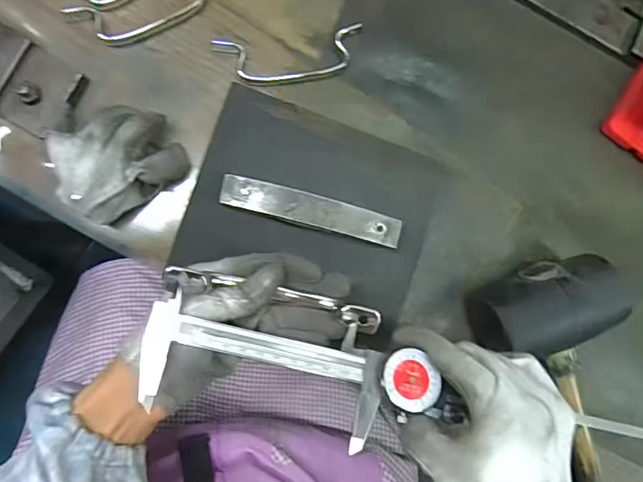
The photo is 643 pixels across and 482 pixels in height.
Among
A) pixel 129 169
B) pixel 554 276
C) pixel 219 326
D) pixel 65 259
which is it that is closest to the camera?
pixel 219 326

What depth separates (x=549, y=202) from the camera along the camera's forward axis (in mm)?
462

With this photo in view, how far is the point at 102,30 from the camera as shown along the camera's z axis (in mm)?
387

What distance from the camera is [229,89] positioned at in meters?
0.408

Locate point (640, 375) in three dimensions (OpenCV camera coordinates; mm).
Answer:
(318, 134, 472)

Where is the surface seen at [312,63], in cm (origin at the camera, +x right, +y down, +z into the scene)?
(-0.8, -16.1, 42.8)

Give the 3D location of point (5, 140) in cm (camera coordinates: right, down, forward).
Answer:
(-25.1, -8.0, 36.8)

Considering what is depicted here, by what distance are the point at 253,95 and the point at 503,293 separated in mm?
272

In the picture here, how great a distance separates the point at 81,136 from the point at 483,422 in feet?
1.054

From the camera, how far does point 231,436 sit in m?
0.397

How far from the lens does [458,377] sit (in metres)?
0.264

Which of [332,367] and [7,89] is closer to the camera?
[332,367]

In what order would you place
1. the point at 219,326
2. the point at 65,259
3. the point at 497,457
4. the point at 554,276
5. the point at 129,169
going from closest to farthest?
the point at 497,457, the point at 219,326, the point at 129,169, the point at 554,276, the point at 65,259

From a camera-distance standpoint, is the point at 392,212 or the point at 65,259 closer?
the point at 392,212

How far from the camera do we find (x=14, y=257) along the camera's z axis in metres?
0.611

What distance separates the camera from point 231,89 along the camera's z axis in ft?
1.335

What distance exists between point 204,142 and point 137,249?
10.8cm

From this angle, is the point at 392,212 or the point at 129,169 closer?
the point at 129,169

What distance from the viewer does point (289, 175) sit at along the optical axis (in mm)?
414

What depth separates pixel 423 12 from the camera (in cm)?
43.7

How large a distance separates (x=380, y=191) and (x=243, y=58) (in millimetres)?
166

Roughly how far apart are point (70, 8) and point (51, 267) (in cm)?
80.0

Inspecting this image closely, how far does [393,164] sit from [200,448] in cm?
29.7
